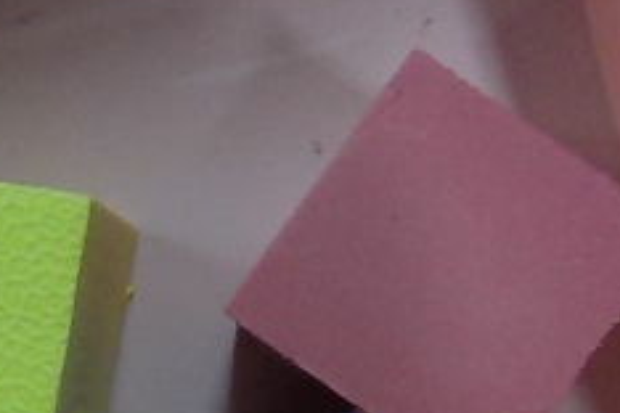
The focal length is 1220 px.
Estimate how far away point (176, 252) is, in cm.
30.0
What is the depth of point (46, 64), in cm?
30.4
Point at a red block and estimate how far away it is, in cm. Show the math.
Location: (459, 258)
Edge pixels: (358, 405), (546, 136)
Apparent size = √((546 − 358)² + (405 − 136)²) = 328 px
True size ≈ 6.3 cm
Distance from the camera = focal length × true size ÷ apparent size = 1220 × 6.3 ÷ 328 = 23.4 cm
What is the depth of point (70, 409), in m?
0.253
